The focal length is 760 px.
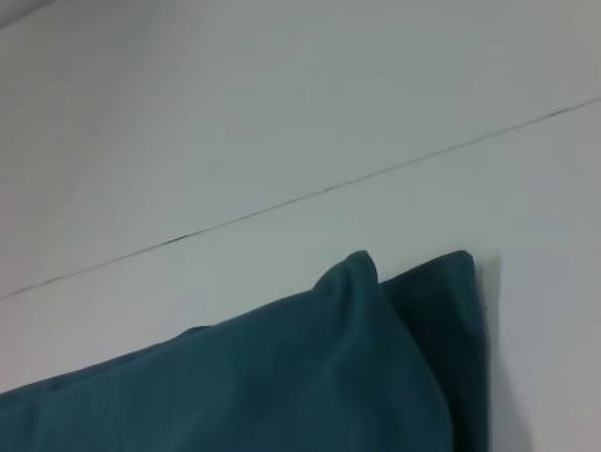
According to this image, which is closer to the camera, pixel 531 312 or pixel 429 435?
pixel 429 435

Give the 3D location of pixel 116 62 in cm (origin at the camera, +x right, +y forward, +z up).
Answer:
(-18.9, 79.1, 16.8)

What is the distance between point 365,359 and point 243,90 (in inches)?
13.48

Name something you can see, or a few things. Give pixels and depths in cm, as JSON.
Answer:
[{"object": "shirt", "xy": [258, 428], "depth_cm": 32.7}]

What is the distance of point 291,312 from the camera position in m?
0.354

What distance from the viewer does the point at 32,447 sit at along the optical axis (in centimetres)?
43.3

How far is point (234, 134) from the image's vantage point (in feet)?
1.850

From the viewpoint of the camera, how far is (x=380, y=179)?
1.438ft

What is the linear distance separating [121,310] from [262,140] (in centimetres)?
15.2

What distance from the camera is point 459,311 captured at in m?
0.325

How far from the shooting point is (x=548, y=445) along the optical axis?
28.0cm

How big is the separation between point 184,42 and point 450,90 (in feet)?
1.156

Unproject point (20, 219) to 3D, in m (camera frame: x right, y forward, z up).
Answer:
(-0.235, 0.649, 0.005)

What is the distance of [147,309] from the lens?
46.9cm

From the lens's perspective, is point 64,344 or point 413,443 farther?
point 64,344

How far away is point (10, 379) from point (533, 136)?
13.85 inches

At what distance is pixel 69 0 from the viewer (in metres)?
1.028

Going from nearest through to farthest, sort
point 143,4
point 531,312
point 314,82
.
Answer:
point 531,312 → point 314,82 → point 143,4
